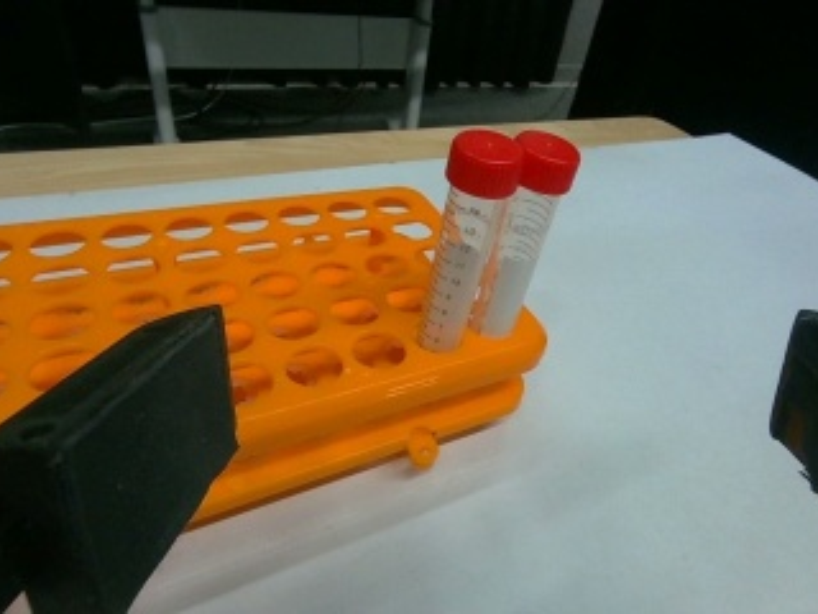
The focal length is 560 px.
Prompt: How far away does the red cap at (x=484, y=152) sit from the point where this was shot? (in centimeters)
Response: Depth: 15.0 centimeters.

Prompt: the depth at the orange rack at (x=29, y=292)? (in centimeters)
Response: I'd estimate 18.3 centimeters.

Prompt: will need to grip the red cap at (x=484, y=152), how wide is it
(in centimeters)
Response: It measures about 1.9 centimeters.

